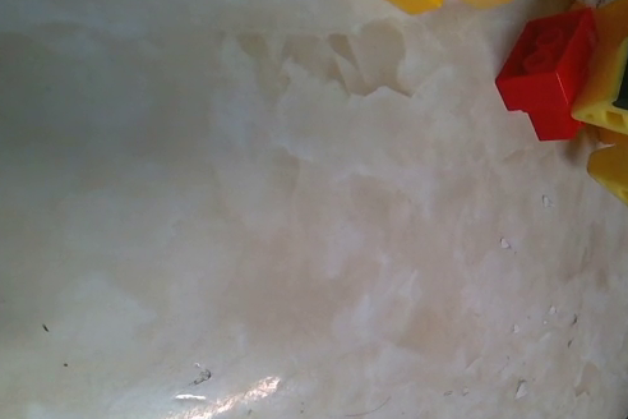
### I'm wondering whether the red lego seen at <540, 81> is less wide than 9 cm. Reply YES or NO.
YES.

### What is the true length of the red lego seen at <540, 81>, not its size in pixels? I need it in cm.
About 5.4 cm.

